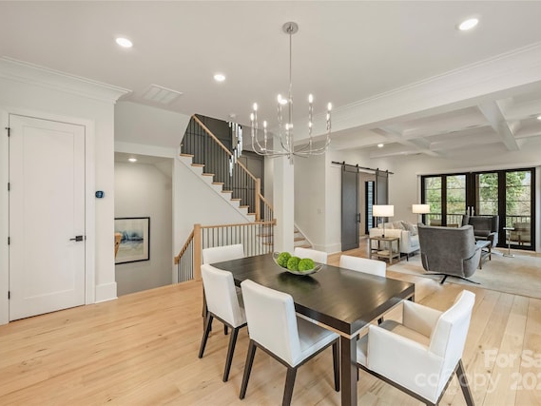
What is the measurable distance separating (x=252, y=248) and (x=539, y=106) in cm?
559

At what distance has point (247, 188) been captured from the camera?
740cm

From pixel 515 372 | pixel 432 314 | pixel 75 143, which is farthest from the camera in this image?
pixel 75 143

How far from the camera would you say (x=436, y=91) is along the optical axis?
10.5 feet

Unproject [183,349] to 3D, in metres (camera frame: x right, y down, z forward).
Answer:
(-0.79, 1.34, 2.49)

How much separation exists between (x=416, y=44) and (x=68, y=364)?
13.8 ft

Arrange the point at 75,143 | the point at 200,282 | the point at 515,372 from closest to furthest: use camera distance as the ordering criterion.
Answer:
the point at 515,372, the point at 75,143, the point at 200,282

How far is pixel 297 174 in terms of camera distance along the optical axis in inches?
298

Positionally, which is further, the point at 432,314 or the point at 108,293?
the point at 108,293

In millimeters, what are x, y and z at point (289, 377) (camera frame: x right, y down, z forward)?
(117, 1054, 1618)

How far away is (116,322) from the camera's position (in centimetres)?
303

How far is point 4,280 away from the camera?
9.89ft

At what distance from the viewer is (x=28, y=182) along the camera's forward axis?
3.14 meters

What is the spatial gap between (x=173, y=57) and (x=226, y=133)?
5.61 m

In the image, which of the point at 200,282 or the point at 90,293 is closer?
the point at 90,293

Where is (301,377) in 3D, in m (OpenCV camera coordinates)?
(0.24, 1.35, 2.06)

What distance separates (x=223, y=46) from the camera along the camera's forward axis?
262 cm

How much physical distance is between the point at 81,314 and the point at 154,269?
11.4 feet

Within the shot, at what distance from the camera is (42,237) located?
3.22 meters

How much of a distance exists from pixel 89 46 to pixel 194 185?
3632 mm

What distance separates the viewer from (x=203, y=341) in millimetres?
2353

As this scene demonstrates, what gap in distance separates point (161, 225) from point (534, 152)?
9764mm

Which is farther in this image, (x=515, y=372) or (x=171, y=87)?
(x=171, y=87)
